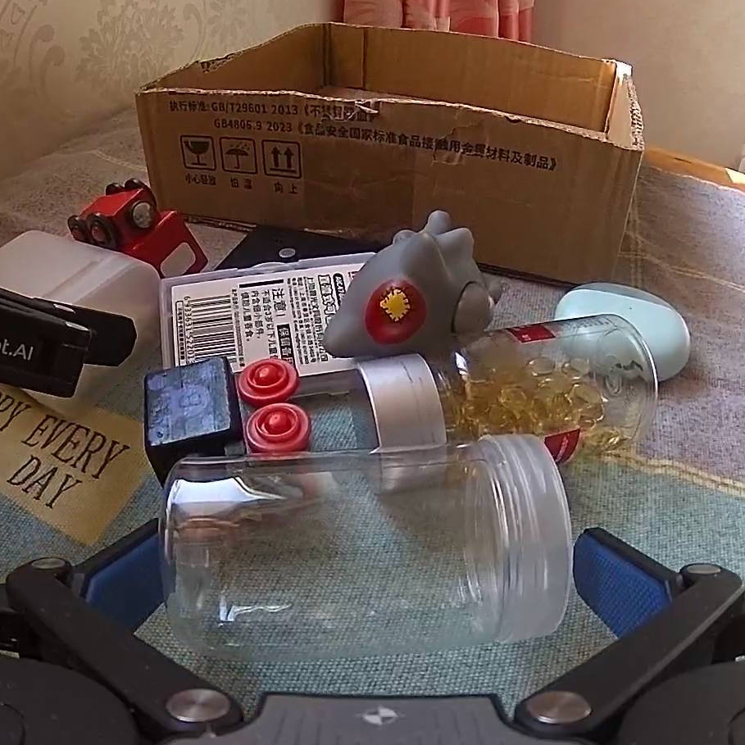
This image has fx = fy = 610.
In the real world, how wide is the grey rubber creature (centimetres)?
3.7 cm

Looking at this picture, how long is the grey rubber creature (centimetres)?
5.5 cm

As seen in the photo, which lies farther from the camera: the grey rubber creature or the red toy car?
the red toy car

